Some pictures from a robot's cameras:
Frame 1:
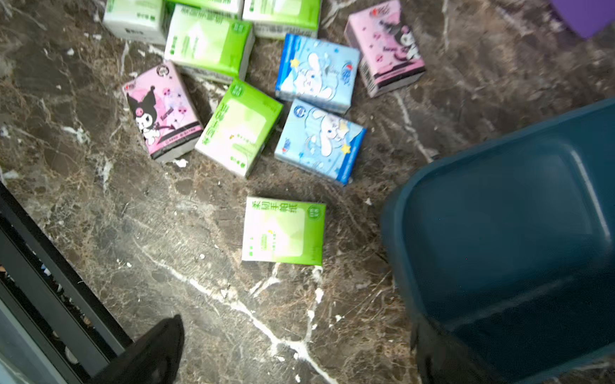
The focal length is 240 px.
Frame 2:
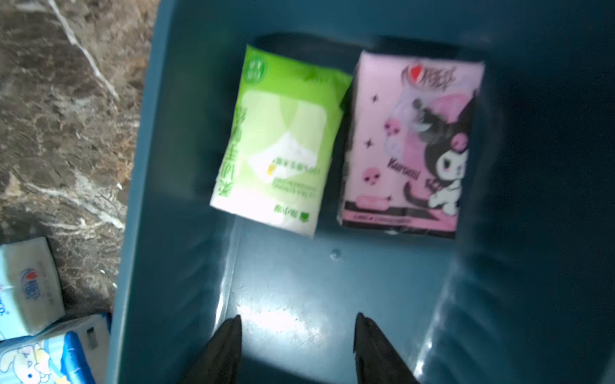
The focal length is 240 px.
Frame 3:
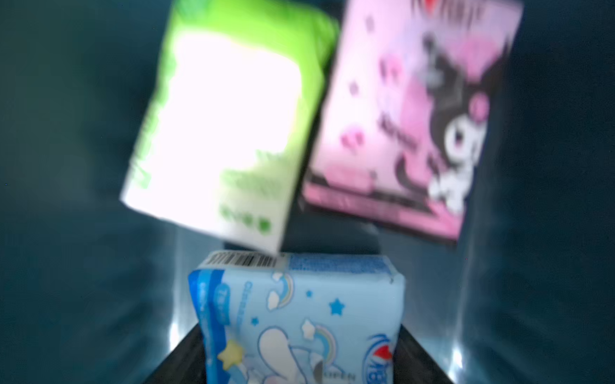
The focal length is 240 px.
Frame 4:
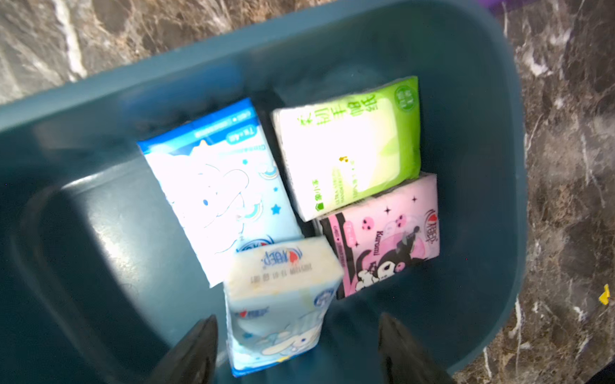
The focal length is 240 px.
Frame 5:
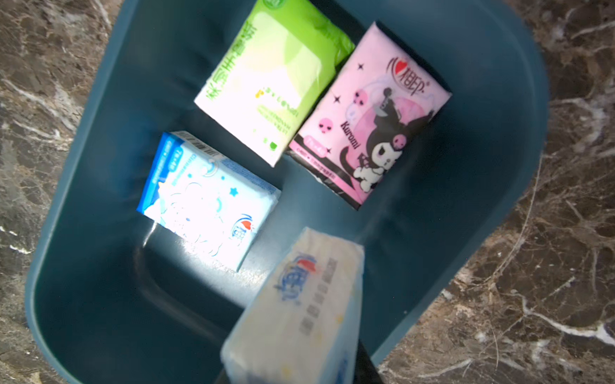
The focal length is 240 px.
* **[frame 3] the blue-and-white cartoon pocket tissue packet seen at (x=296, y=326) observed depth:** 7.5 cm
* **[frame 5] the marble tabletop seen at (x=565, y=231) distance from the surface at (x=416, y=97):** 14.5 cm
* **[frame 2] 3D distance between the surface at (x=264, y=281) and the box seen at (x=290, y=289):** 1.6 cm
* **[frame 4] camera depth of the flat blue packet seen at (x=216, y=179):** 10.7 cm
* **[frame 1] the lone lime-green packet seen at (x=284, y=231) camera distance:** 21.3 cm
